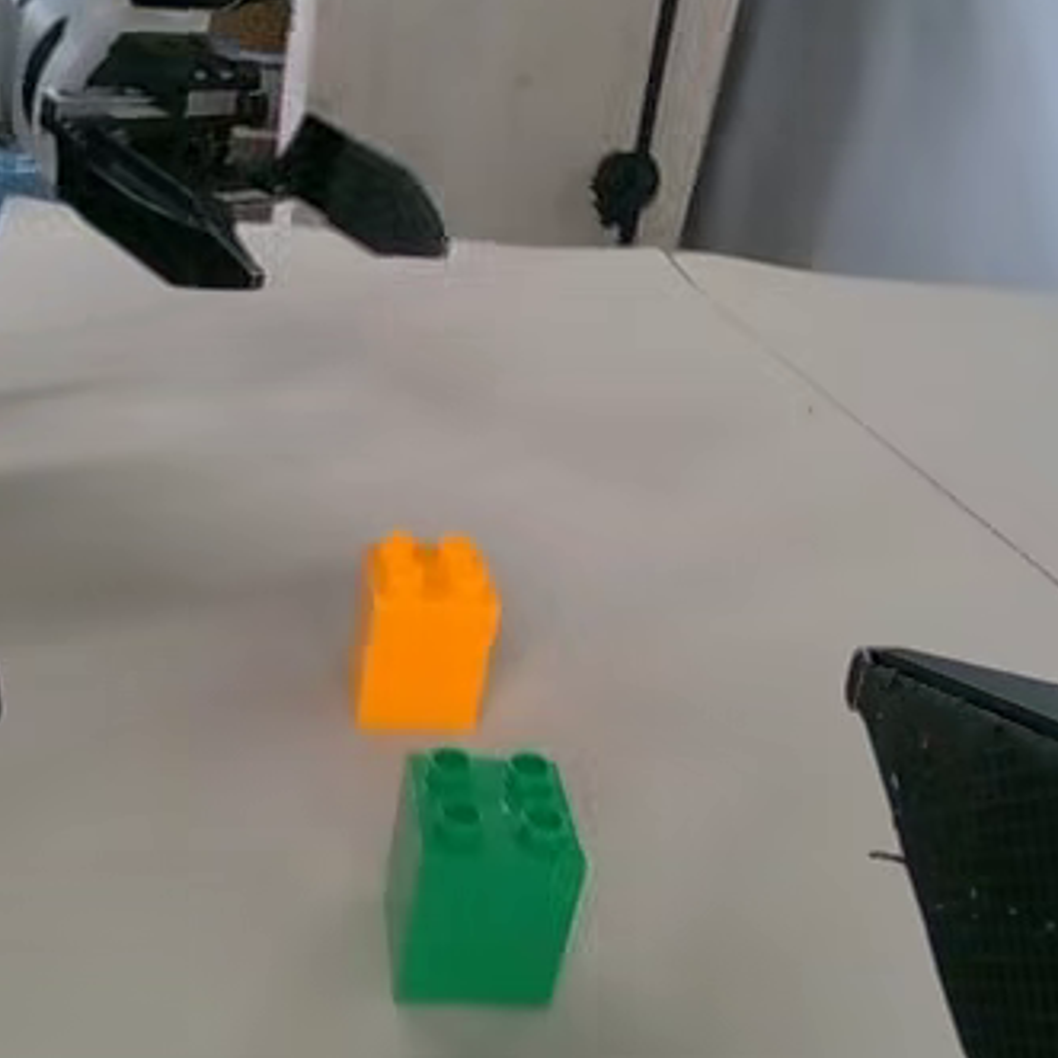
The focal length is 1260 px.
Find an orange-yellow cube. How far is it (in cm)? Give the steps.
Position in the image: (433, 602)
Opposite edges: (419, 730), (435, 548)
Apparent size = √((435 − 419)² + (730 − 548)²) = 183 px
Physical size ≈ 4.6 cm
Distance from the camera = focal length × physical size / apparent size = 1260 × 4.6 / 183 = 31.7 cm
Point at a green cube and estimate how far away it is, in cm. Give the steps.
Position in the image: (490, 864)
Opposite edges: (481, 1001), (489, 758)
Apparent size = √((489 − 481)² + (1001 − 758)²) = 243 px
Physical size ≈ 4.7 cm
Distance from the camera = focal length × physical size / apparent size = 1260 × 4.7 / 243 = 24.4 cm
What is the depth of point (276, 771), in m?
0.299
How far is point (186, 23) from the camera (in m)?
0.347
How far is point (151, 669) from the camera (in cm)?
33.0
